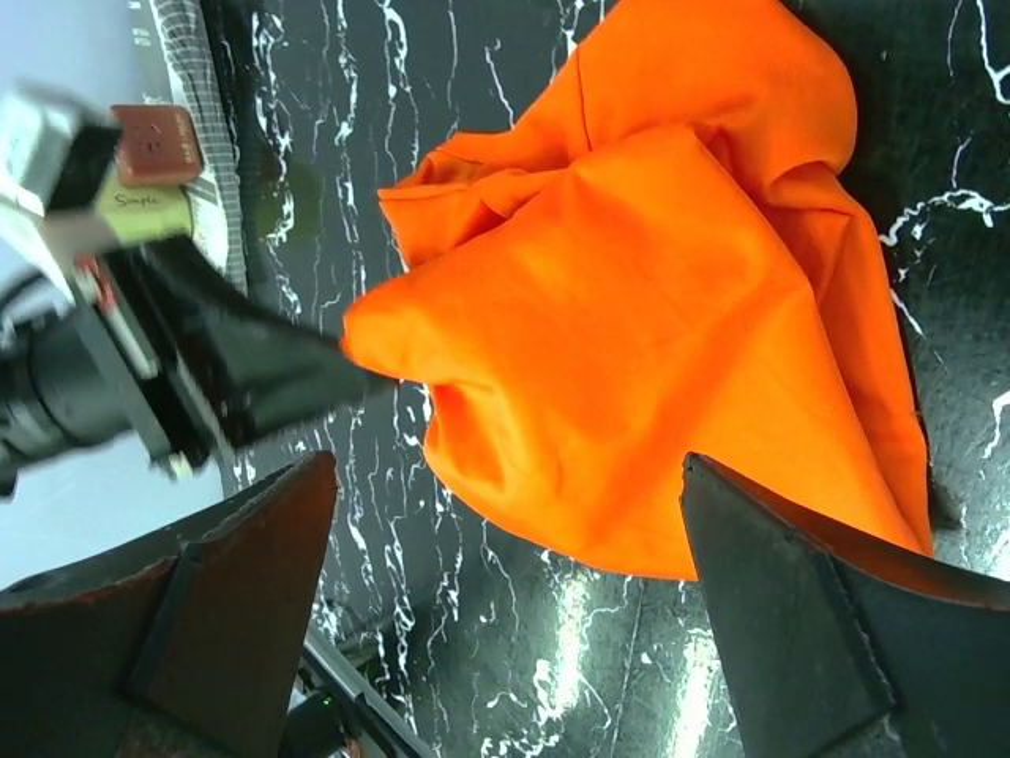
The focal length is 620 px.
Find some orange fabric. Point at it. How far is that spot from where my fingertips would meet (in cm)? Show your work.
Where the fingertips would meet: at (503, 466), depth ≈ 14.9 cm
Orange fabric: at (647, 280), depth ≈ 20.5 cm
Forward = object depth - fingertip depth = 20.5 - 14.9 = 5.6 cm
Right of the fingertips ≈ 4.7 cm
Down from the fingertips ≈ -5.4 cm
Straight-line distance = √(forward² + right² + down²) = √(5.6² + 4.7² + (-5.4)²) = 9.1 cm
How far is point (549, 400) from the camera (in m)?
0.222
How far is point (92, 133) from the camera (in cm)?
23.5
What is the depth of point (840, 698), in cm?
7.7
